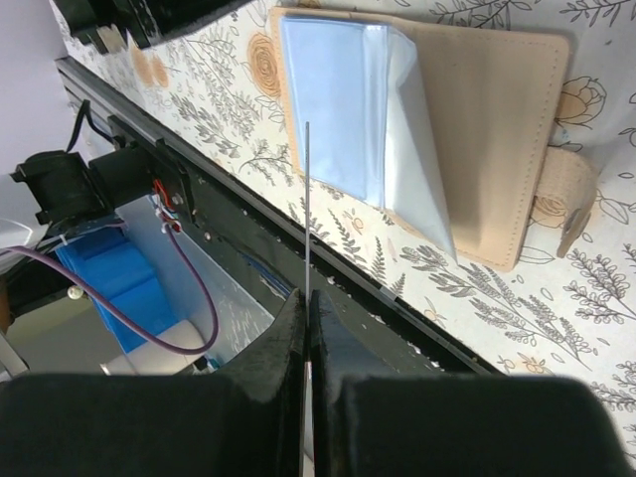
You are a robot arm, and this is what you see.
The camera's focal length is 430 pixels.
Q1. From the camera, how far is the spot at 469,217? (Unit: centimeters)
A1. 20.6 centimeters or so.

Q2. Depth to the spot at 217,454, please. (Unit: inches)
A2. The spot at 217,454 sits about 1.2 inches away.

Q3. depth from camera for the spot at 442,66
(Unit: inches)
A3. The camera is 7.2 inches from the spot at 442,66.

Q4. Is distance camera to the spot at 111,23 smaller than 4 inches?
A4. no

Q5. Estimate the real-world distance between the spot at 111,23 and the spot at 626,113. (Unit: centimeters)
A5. Roughly 17.8 centimeters in a straight line.

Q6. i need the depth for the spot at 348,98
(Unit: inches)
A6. Somewhere near 8.7 inches.

